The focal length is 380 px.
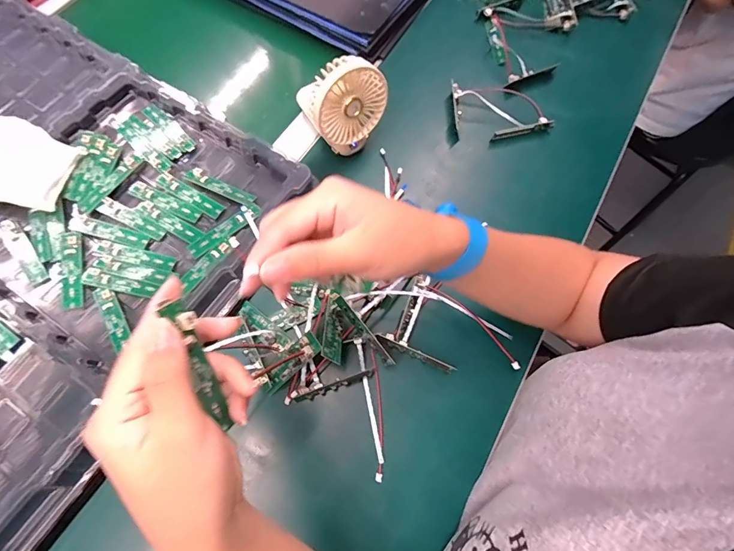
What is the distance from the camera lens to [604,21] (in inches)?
23.06

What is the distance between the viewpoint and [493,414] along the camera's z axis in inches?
14.43

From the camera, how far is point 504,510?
0.265 meters

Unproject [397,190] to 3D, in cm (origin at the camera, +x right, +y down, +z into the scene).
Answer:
(3.7, -10.2, 45.6)

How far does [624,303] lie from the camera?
279 mm

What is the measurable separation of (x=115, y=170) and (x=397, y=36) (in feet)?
1.337

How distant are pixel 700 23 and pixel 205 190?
857mm

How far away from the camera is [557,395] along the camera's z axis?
271 mm

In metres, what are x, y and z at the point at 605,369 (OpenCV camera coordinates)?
(0.163, 0.064, 0.257)

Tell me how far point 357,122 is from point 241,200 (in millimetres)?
156

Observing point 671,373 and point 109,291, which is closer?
point 671,373

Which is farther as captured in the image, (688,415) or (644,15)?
(644,15)

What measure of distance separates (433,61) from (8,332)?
0.618 metres

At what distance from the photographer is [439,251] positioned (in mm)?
228

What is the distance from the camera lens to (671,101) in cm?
78.0

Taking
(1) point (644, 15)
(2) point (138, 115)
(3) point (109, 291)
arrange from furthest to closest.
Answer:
1. (1) point (644, 15)
2. (2) point (138, 115)
3. (3) point (109, 291)

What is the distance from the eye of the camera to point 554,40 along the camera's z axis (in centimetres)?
56.6

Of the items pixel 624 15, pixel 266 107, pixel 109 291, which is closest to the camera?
pixel 109 291

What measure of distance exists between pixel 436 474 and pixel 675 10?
0.830 metres

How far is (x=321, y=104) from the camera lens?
0.381m

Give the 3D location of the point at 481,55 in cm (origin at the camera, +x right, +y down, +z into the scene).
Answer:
(17.0, -32.6, 55.8)

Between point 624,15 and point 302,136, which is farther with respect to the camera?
point 624,15

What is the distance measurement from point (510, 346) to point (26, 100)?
62.9 centimetres
